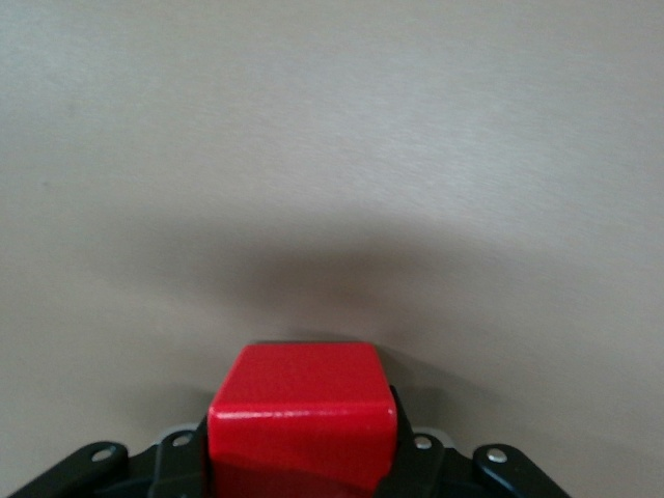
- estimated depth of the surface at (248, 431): 106 mm
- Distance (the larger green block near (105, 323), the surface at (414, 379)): not found
